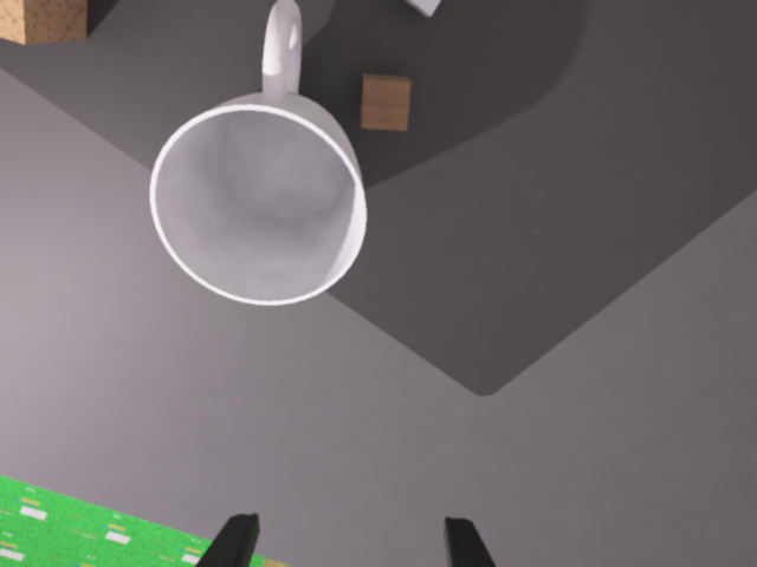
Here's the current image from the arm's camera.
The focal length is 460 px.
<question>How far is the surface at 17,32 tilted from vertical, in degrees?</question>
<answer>Around 90 degrees</answer>
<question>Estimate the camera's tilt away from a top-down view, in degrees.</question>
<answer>Around 30 degrees</answer>
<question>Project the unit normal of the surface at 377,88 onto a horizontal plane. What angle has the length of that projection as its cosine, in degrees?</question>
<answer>Around 89 degrees</answer>
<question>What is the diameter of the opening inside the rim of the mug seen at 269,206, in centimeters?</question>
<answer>Around 8.9 cm</answer>
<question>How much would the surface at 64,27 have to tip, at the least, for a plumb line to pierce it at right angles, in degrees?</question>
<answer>Around 90 degrees</answer>
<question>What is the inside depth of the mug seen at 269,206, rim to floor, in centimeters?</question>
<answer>Around 9.0 cm</answer>
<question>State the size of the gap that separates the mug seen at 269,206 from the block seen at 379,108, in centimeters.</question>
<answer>Around 0.9 cm</answer>
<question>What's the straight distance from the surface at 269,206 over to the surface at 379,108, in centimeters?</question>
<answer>Around 9.5 cm</answer>
